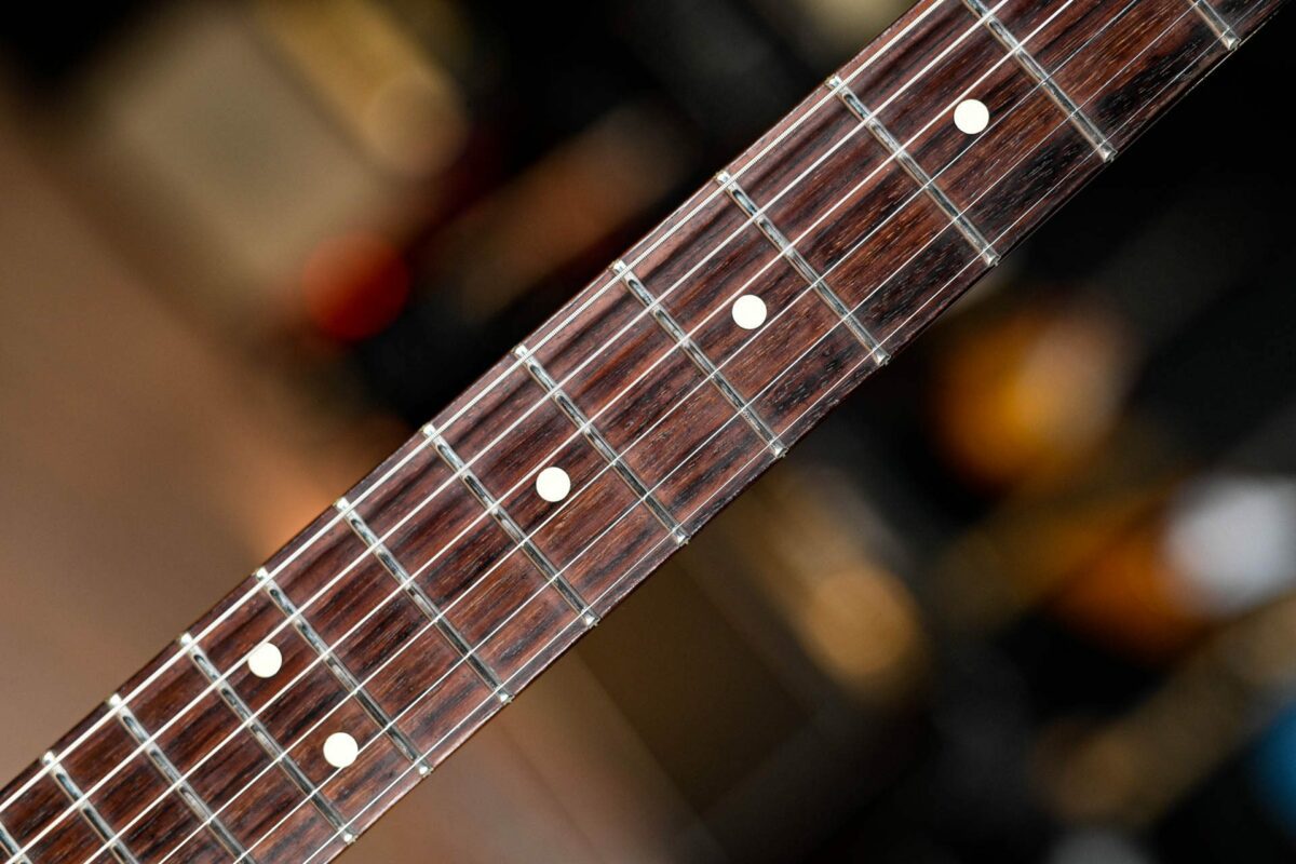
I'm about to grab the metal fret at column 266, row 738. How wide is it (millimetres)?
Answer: 3 mm
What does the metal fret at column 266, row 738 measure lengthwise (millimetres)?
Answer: 51 mm
